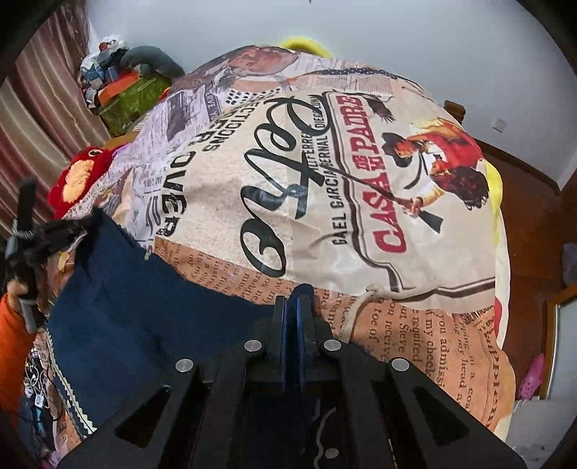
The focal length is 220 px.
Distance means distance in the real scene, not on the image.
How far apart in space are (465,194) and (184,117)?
537 millimetres

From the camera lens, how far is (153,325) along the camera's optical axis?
0.155m

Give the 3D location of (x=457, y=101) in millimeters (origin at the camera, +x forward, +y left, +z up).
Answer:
(809, -964, 822)

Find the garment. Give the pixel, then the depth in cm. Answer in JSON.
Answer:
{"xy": [144, 310], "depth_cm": 16.4}

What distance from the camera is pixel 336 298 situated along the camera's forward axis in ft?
0.547

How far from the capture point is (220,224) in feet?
0.734

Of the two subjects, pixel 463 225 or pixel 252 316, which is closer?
pixel 252 316

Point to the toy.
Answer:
(79, 173)

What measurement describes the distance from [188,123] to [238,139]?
25.1 centimetres

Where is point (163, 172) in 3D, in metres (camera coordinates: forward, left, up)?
(0.251, 0.172, 0.094)

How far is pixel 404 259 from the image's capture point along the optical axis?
0.181 m

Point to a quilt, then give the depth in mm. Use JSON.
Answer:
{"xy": [361, 180], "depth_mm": 219}

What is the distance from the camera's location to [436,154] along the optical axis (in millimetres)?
220

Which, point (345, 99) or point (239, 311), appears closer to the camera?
point (239, 311)

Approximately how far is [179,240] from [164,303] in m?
0.085

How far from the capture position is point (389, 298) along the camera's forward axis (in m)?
0.155

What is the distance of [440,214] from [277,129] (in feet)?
0.696

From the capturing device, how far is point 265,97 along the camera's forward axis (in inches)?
12.66

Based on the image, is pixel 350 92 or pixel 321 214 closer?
pixel 321 214

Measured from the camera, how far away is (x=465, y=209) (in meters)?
0.190
